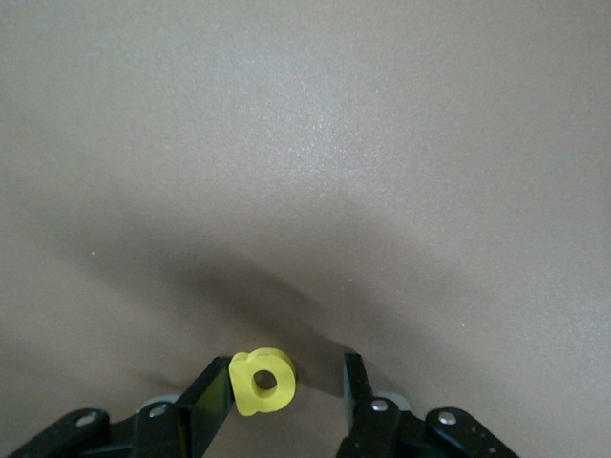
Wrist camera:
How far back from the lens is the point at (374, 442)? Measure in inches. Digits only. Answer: 3.6
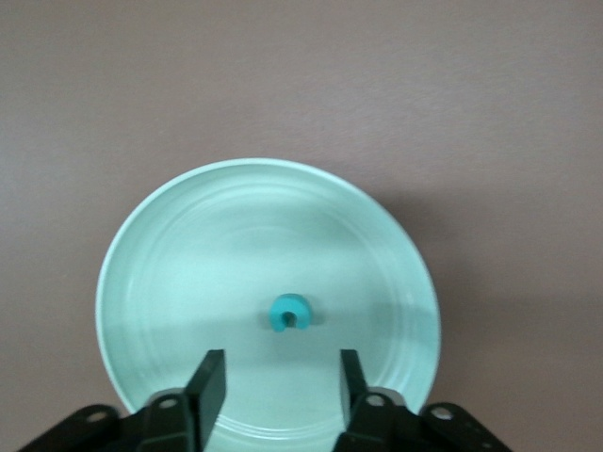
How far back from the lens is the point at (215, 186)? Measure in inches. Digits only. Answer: 8.3
